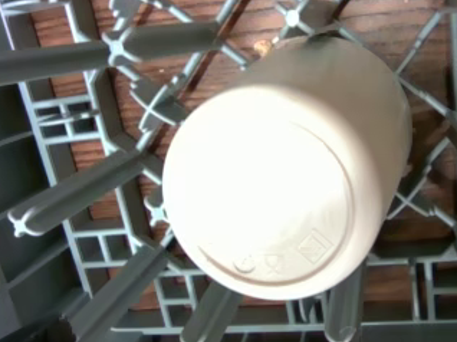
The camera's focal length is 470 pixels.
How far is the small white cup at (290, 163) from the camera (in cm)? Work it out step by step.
Physical size ≈ 5.1 cm
Edge pixels: (230, 88), (364, 257)
Apparent size = √((364 - 230)² + (257 - 88)²) = 216 px
Depth = focal length × physical size / apparent size = 470 × 5.1 / 216 = 11.1 cm
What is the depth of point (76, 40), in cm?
21.8
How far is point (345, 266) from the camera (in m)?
0.113
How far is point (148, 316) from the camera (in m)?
0.270
